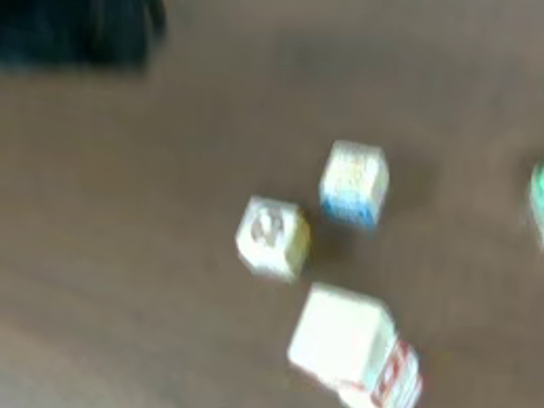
Question: To bring the blue-faced cube located at (356, 180) toward the yellow-faced cube located at (273, 233), should the gripper drag it leftward in the image?
Answer: yes

Question: Which way would a fan aimed from the blue-faced cube located at (356, 180) at the yellow-faced cube located at (273, 233) push the air, left or right as seen by the camera?
Answer: left

